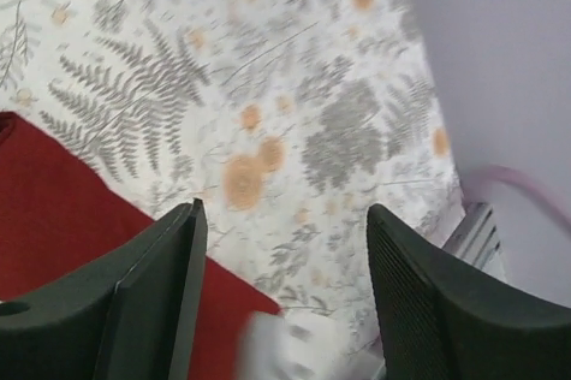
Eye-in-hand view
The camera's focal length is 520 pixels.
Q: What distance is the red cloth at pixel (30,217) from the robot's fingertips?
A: 181 mm.
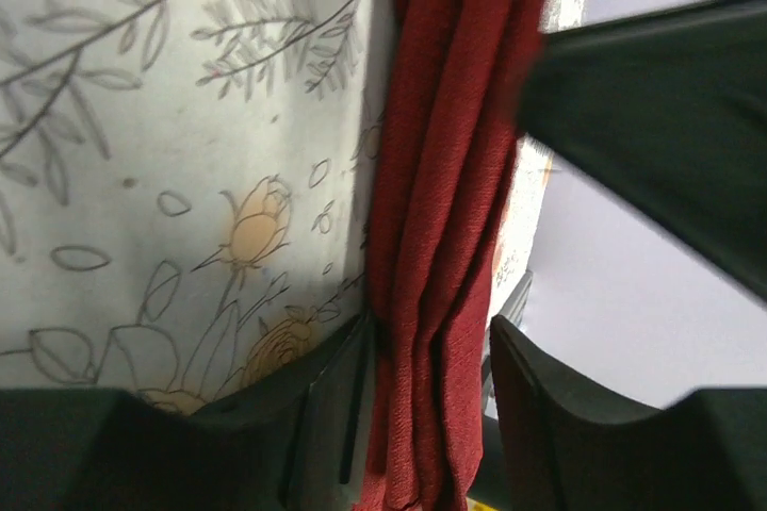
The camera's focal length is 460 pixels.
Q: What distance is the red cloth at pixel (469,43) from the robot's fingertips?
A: 82 mm.
